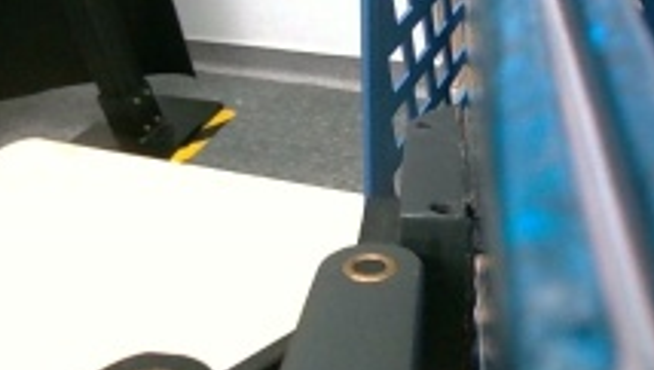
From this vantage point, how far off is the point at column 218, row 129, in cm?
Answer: ~171.2 cm.
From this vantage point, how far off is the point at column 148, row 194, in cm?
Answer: ~53.8 cm.
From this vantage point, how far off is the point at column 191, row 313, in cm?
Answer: ~43.5 cm.
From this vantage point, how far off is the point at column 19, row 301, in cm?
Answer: ~47.6 cm.
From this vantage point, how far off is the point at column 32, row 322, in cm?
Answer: ~45.8 cm.
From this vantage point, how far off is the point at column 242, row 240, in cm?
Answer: ~47.5 cm.
